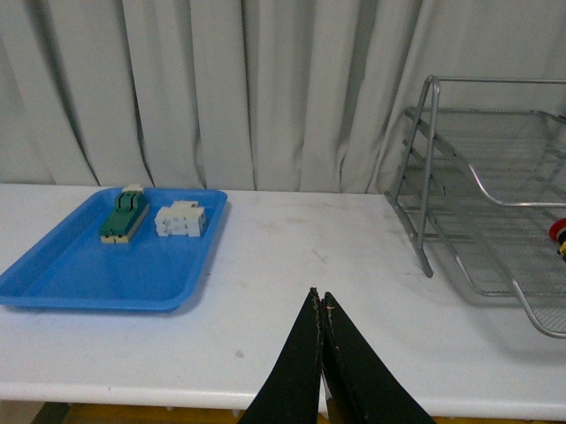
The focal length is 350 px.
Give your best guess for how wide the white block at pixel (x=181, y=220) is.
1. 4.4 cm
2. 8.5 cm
2
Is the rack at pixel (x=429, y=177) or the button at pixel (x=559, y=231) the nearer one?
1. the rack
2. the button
2
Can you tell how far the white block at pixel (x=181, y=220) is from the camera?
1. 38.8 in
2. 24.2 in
2
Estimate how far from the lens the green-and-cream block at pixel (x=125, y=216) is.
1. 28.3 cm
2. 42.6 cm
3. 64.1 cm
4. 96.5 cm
3
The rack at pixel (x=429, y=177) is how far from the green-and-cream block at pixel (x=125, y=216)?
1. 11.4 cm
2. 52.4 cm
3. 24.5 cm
2
